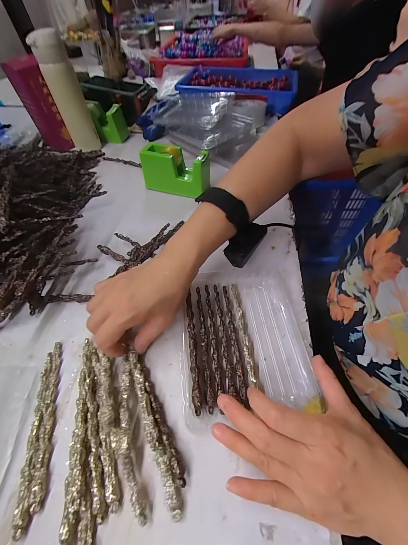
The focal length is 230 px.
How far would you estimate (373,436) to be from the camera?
0.202 meters

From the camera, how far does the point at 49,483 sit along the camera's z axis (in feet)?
0.703

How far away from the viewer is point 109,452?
0.222 meters

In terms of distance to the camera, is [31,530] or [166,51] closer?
[31,530]

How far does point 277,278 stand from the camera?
342 millimetres

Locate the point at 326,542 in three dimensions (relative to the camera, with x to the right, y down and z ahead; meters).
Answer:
(0.101, 0.222, 0.189)

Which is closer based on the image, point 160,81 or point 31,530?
point 31,530

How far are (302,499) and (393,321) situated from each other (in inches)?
6.54

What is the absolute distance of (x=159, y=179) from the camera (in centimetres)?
45.7

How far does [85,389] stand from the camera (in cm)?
25.0

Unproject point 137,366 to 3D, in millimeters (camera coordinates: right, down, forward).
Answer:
(-76, 107, 262)

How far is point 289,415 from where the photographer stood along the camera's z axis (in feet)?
0.638

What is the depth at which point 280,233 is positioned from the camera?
406 mm

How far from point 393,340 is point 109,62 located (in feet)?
3.304

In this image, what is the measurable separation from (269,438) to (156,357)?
0.493ft

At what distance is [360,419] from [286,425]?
0.255ft

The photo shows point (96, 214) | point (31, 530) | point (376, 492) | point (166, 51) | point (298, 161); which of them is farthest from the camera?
point (166, 51)

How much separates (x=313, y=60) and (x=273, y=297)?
1.433m

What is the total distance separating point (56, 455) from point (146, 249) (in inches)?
10.35

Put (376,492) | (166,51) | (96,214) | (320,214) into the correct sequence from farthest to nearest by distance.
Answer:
(320,214) → (166,51) → (96,214) → (376,492)

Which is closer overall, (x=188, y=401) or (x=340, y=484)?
(x=340, y=484)

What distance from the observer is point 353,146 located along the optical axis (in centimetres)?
24.5

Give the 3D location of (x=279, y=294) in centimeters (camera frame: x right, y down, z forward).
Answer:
(10.8, 3.1, 32.7)
